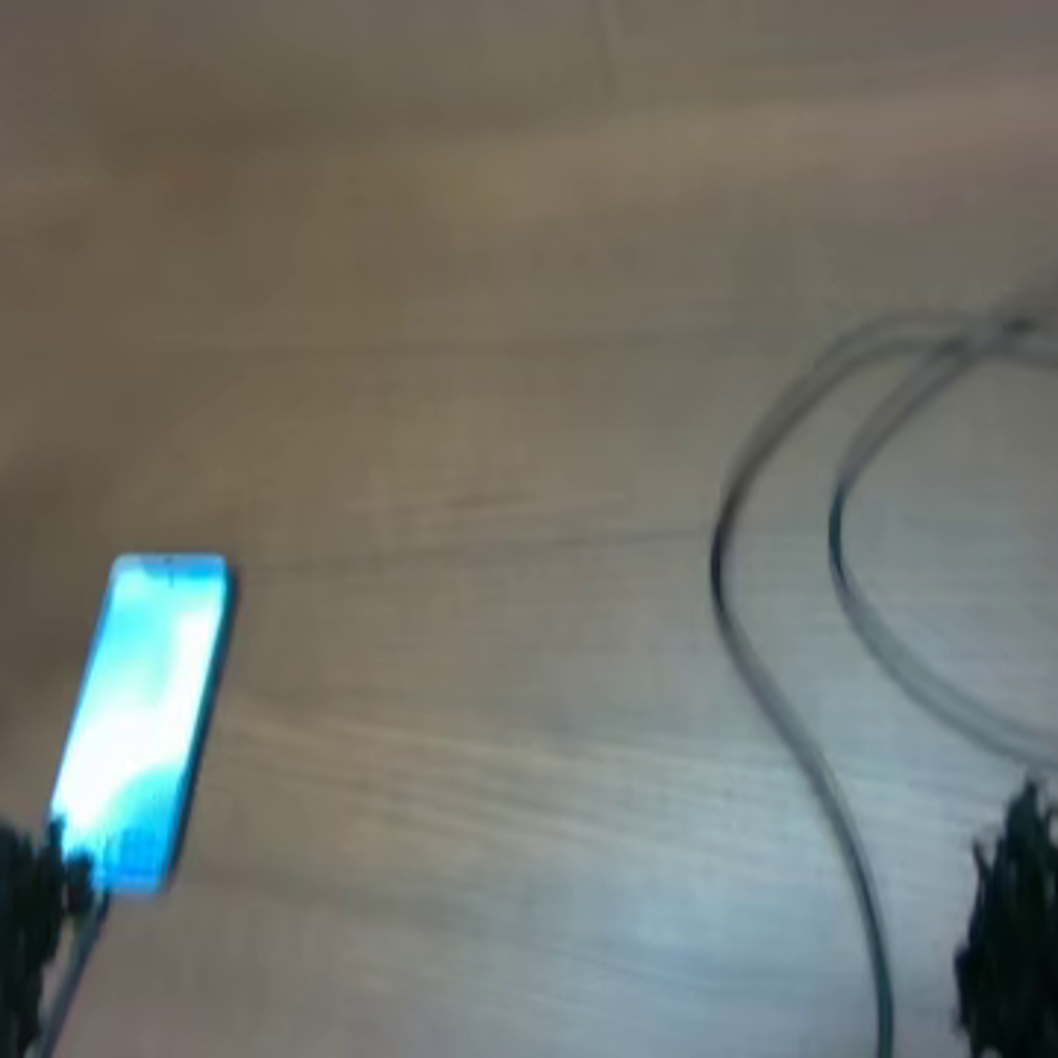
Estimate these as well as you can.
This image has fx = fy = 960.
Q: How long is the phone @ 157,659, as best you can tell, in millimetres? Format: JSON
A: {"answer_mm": 165}
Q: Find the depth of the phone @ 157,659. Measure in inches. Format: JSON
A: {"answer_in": 19.0}
